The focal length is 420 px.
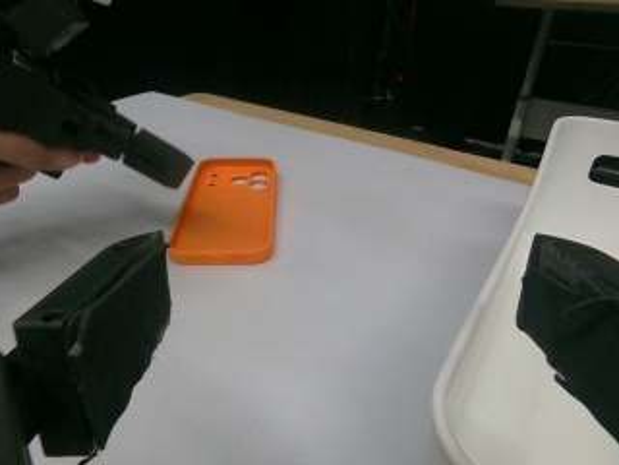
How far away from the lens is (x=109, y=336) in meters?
0.067

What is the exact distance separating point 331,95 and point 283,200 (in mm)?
1321

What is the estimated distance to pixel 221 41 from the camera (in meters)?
1.505

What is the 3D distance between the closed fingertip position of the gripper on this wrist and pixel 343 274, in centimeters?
17.6

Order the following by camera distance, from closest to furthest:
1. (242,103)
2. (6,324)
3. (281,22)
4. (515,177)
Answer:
(6,324), (515,177), (242,103), (281,22)

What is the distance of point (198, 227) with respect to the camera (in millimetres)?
328

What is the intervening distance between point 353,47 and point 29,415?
1559mm

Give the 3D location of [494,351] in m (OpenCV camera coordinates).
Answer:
(0.099, 0.064, 0.226)

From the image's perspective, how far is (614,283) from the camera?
0.232 feet

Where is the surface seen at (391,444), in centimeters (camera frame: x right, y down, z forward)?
(3.6, 9.4, 18.6)

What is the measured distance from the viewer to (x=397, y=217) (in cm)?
35.0

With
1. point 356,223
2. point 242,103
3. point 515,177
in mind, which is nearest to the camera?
point 356,223

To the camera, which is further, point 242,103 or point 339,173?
point 242,103

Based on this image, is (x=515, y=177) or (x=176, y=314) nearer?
(x=176, y=314)

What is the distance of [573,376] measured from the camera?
3.08 inches

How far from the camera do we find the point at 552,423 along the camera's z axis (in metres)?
0.194

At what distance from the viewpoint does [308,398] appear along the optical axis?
20.5 centimetres

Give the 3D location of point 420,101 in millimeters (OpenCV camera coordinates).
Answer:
(545, -641, 2066)

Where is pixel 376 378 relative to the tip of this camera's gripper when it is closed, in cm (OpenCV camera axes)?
(2.8, 6.8, 10.2)

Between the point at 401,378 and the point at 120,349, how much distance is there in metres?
0.173

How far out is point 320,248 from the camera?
311 millimetres

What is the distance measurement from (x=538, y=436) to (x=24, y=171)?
0.313 meters

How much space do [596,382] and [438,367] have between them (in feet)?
0.515

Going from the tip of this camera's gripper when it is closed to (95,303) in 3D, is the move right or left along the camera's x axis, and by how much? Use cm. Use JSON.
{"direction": "left", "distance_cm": 4.0}

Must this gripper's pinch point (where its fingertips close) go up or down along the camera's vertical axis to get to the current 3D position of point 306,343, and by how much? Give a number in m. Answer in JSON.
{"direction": "down", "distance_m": 0.055}

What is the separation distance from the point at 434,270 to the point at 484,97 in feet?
5.434

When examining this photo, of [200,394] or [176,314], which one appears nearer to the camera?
[200,394]
